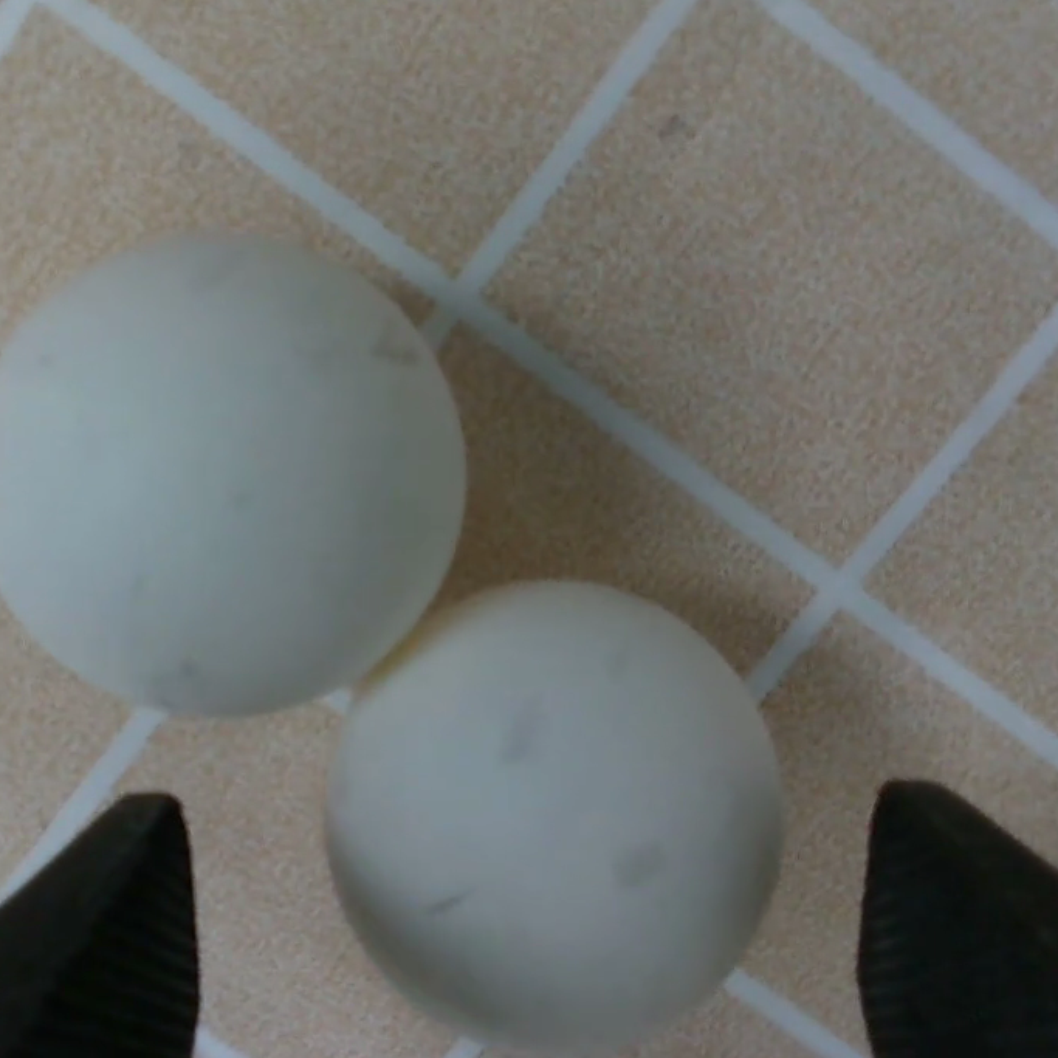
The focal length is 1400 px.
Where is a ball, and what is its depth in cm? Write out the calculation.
Location: (217, 448)
Edge pixels: (216, 236), (216, 714)
Span in pixels = 714 - 236 = 478 px
Physical span ≈ 3.7 cm
Distance from the camera = focal length * physical span / span in pixels = 1400 * 3.7 / 478 = 10.8 cm
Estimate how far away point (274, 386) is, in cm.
10.2
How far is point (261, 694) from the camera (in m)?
0.111
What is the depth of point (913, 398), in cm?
13.7
